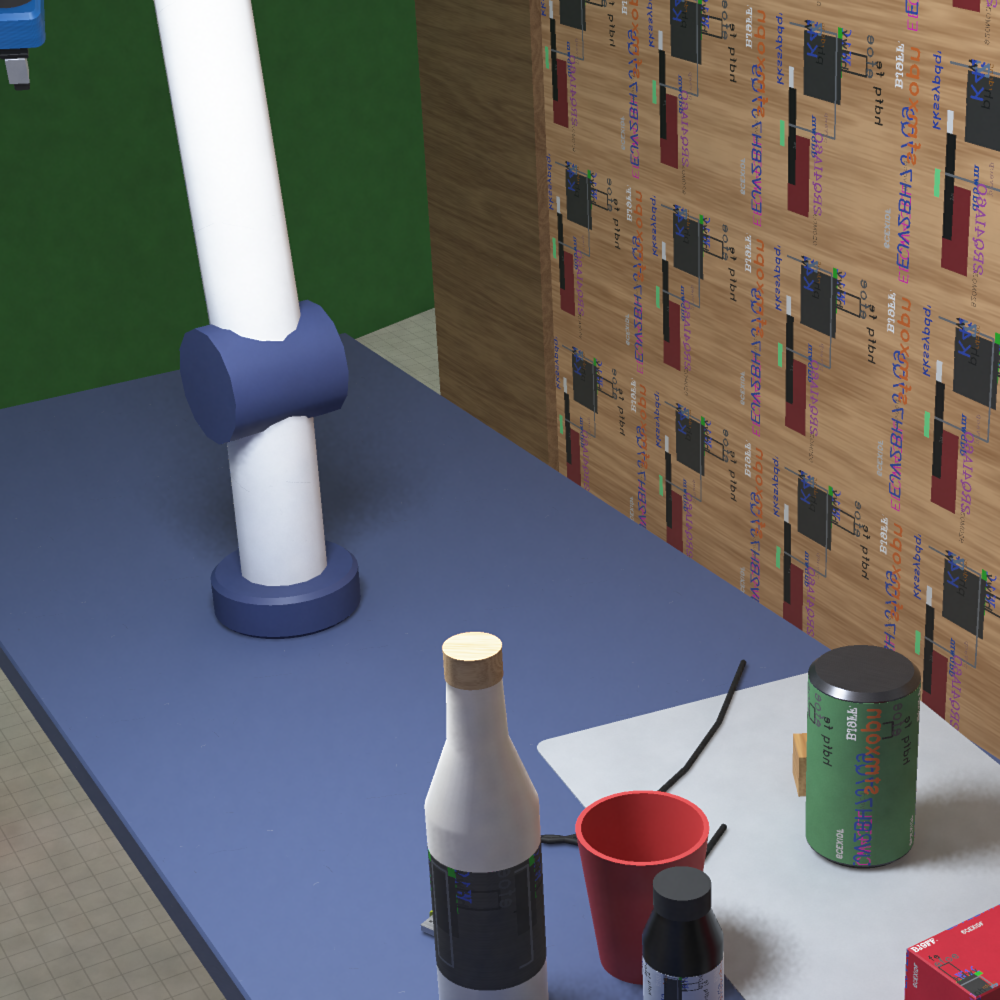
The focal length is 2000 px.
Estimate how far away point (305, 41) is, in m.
4.353
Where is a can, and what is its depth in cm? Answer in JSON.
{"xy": [862, 755], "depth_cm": 117.2}
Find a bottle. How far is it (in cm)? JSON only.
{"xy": [484, 840], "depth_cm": 102.0}
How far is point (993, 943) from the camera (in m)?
1.013
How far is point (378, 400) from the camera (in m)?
1.963
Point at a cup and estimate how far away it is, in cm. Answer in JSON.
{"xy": [629, 883], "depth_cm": 108.3}
